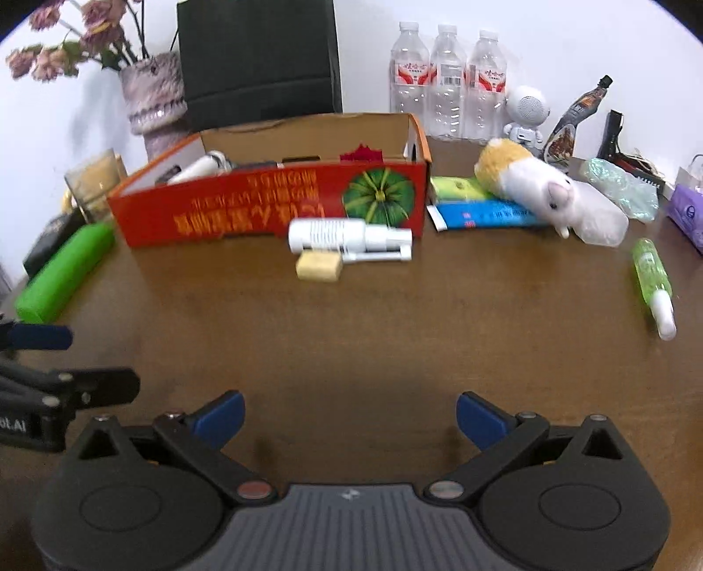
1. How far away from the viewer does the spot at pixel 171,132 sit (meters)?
It's about 0.468 m away.
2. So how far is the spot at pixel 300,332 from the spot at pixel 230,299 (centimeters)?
That's roughly 6.8 cm.
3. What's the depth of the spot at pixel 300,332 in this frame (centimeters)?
It's about 20.7 cm away.
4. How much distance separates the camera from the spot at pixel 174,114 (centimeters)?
Estimated at 43.9 cm.
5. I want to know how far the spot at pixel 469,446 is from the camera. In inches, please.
That's 5.8 in.
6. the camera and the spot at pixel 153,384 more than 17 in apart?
No
